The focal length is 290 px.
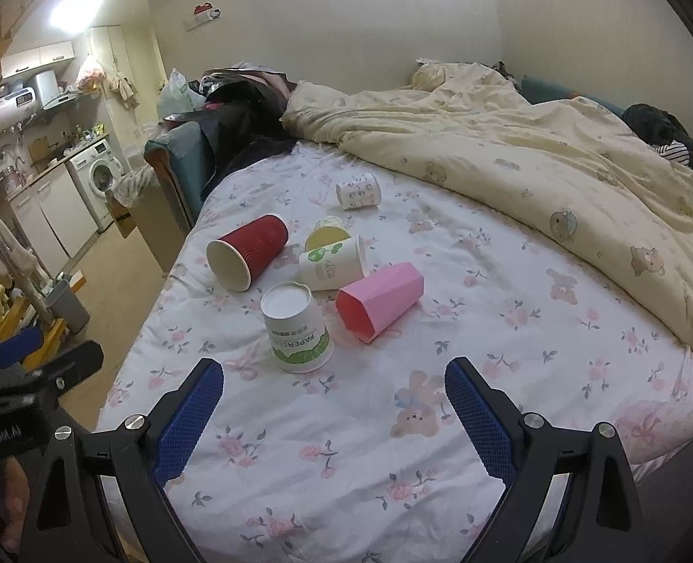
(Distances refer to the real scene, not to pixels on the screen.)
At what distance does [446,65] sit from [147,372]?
5.329 feet

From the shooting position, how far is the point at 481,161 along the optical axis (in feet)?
1.58

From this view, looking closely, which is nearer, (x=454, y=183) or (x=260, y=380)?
(x=260, y=380)

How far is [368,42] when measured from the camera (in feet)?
3.92

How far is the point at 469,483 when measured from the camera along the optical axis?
0.18 m

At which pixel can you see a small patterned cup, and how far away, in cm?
(358, 191), 52.9 cm

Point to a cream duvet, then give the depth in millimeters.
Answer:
[536, 164], 476 millimeters

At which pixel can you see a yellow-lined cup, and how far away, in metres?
(330,230), 0.394 metres

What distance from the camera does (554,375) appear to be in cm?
24.4

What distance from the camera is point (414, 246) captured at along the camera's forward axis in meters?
0.45

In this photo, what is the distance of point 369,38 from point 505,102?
85.1 centimetres

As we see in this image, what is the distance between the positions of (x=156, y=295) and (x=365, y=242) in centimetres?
116.8

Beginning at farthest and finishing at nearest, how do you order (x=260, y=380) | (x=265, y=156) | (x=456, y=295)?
(x=265, y=156)
(x=456, y=295)
(x=260, y=380)

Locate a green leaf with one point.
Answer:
[318, 256]

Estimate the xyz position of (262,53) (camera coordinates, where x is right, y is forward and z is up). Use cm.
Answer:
(-45.0, 121.0, 127.1)

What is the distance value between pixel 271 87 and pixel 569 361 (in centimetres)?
141.2

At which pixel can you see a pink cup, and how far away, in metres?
[381, 299], 0.306 metres

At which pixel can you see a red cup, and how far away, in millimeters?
(248,252), 387 millimeters

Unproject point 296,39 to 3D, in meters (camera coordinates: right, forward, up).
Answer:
(-0.257, 1.176, 1.324)

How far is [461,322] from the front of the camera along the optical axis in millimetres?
330

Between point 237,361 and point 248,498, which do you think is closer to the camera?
point 248,498

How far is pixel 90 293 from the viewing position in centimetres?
130.6

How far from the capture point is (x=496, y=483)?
0.18m
